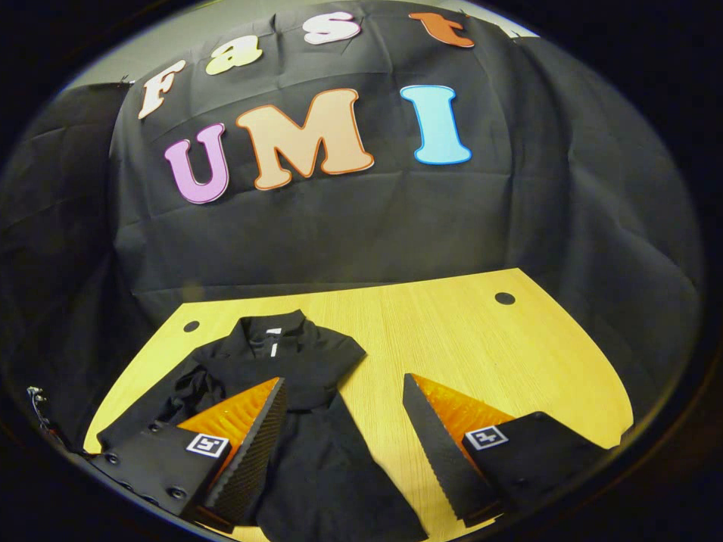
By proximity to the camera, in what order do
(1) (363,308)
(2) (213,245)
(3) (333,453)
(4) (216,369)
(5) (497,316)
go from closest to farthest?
(3) (333,453) < (4) (216,369) < (5) (497,316) < (1) (363,308) < (2) (213,245)

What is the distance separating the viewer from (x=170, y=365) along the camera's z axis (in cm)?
39.1

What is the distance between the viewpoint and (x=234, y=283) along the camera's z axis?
2.661ft

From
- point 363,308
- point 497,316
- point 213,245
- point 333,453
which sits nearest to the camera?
point 333,453

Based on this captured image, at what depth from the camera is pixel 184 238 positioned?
2.415 ft

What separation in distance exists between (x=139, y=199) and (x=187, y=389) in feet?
2.832

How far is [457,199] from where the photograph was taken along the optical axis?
2.163ft

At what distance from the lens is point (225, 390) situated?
0.347m

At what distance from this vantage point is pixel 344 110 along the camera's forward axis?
0.574m

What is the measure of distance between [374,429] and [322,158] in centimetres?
72.3

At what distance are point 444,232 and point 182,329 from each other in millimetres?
803

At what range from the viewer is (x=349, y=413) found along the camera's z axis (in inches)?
12.03

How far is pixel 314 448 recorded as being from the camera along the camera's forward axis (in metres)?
0.243

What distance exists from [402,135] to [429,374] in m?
0.663

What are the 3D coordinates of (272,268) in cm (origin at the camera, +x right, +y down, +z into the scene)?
(-28.9, -1.5, 78.6)

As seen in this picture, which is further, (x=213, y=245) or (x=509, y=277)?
(x=213, y=245)

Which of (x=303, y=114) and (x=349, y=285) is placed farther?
(x=349, y=285)

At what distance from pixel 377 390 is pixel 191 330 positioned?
0.505 m

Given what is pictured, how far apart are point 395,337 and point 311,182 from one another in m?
0.527

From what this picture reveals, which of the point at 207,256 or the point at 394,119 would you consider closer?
the point at 394,119

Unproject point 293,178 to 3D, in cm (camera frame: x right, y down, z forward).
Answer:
(-19.1, -31.4, 67.1)

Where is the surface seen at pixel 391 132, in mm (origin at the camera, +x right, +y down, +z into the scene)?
(95, -441, 601)

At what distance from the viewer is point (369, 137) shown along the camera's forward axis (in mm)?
611
